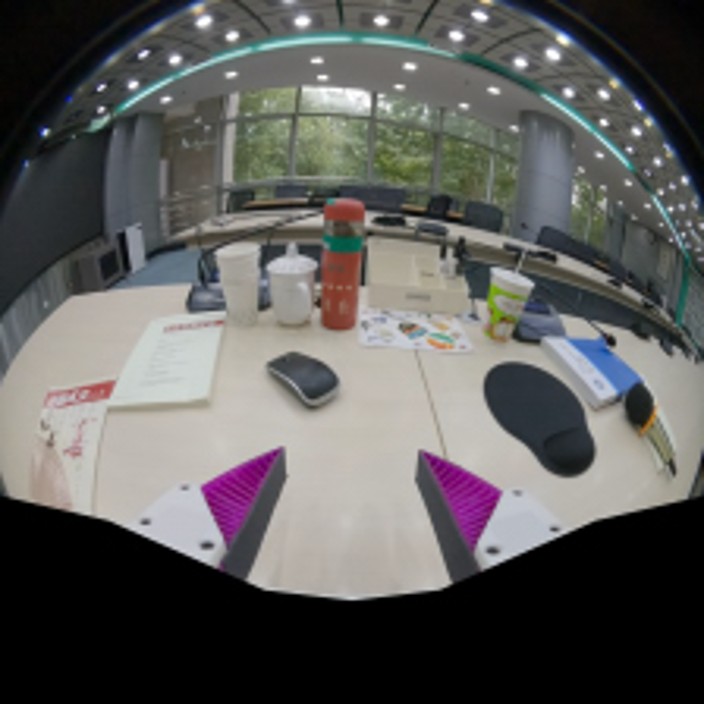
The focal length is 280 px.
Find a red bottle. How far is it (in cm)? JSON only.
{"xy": [344, 240], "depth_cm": 40.0}
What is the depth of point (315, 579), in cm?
16.3
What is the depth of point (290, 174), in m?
4.29
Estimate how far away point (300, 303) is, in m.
0.46
